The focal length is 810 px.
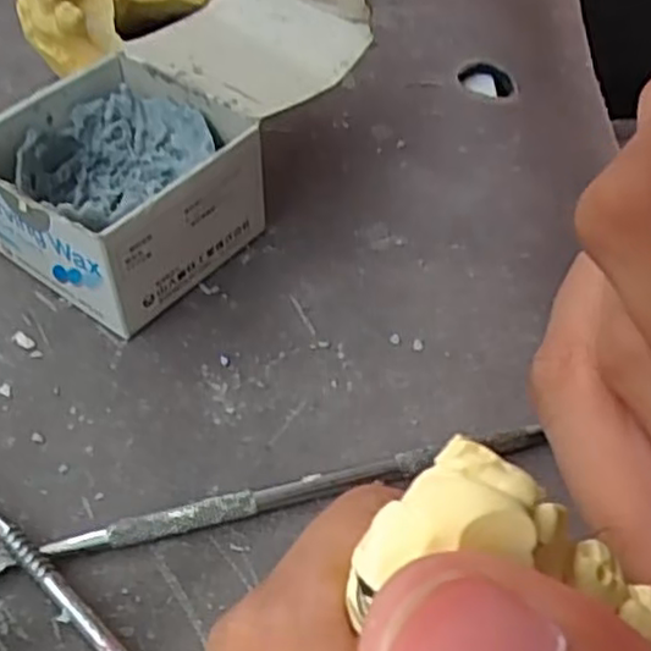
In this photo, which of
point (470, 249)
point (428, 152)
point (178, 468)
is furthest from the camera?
point (428, 152)

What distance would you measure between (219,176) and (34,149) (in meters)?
0.053

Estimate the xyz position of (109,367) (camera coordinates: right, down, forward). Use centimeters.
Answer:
(-5.3, 1.0, 19.6)

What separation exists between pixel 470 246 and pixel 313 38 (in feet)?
0.240

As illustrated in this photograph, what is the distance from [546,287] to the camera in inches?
8.56

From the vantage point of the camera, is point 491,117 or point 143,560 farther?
point 491,117

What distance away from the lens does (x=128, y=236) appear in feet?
0.594

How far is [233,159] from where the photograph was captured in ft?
0.653

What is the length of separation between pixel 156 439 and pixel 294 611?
0.109 meters

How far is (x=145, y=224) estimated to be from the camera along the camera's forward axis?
0.604ft

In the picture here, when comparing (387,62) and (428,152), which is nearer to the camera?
(428,152)

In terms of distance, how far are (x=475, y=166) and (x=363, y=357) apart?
0.266 ft

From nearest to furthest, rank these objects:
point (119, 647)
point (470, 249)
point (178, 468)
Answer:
point (119, 647), point (178, 468), point (470, 249)

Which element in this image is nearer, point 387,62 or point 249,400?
point 249,400

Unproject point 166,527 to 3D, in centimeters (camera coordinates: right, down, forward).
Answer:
(-3.3, 4.1, 16.4)

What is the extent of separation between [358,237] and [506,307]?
0.045m

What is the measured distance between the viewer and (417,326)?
206 millimetres

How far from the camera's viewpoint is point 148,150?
8.73 inches

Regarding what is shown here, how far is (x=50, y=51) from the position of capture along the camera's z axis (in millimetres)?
252

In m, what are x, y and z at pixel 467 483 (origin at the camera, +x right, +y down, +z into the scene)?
(0.012, 0.014, 0.070)

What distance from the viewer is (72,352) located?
198 mm

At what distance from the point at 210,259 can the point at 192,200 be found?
22mm

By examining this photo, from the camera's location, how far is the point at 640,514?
0.361 feet
